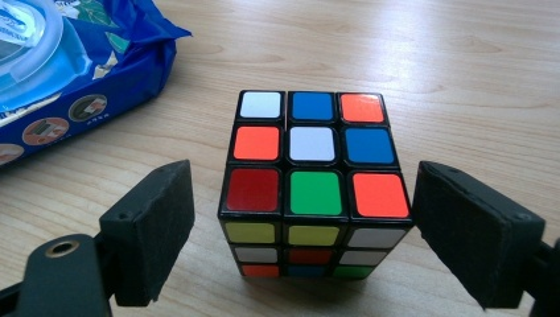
depth reading for the scrambled multicoloured plastic puzzle cube @ (315, 180) ... 0.076m.
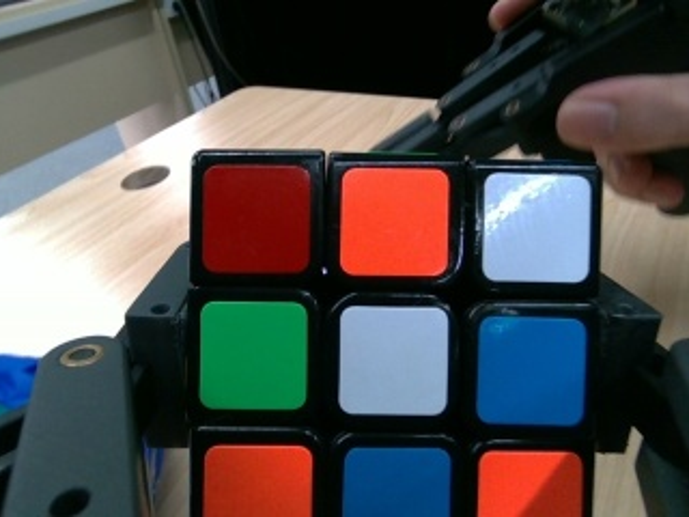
depth reading for the surface at (3, 328) ... 0.292m.
